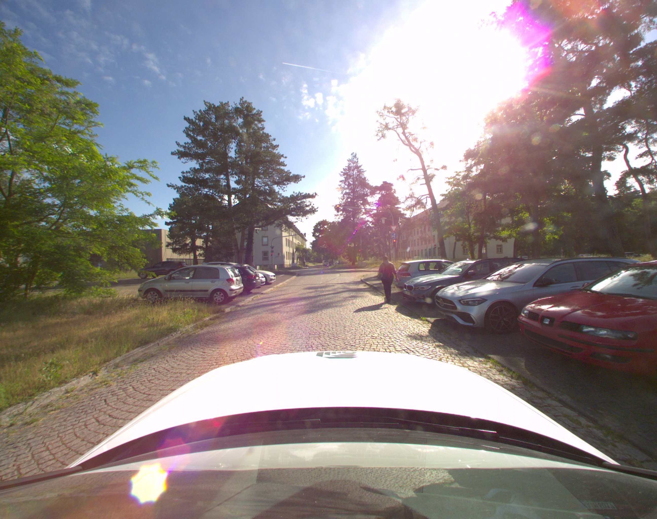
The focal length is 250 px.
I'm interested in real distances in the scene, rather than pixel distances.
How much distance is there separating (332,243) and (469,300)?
59.4 metres

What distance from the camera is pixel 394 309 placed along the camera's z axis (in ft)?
25.0

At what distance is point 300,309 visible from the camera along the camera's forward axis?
25.5 ft

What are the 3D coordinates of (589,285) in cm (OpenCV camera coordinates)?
(445, 47, 427)

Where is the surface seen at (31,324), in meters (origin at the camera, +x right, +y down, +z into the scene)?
(-7.60, 1.65, 6.20)

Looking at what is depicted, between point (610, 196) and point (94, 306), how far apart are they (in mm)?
20572

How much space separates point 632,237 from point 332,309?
105044 millimetres

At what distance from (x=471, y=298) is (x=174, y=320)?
705 centimetres

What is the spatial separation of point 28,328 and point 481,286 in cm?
1067

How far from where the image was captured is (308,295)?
1094cm

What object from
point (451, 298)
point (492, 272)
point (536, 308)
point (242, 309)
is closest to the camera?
point (536, 308)

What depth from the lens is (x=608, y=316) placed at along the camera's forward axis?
3034 mm

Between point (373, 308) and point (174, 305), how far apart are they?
18.7 feet

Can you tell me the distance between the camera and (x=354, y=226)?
182 feet

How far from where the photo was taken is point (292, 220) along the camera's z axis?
32.0 m

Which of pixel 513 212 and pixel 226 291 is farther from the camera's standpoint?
pixel 513 212

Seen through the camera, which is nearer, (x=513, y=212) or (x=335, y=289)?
(x=335, y=289)

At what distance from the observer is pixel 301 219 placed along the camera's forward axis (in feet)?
104

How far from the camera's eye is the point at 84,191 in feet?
25.2

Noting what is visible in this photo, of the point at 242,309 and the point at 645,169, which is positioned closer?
the point at 242,309

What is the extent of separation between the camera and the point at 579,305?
3.43 m

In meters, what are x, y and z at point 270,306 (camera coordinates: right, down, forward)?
(-2.20, 1.66, 8.58)

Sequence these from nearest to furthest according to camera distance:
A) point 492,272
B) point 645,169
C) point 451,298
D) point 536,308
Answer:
point 536,308
point 451,298
point 492,272
point 645,169
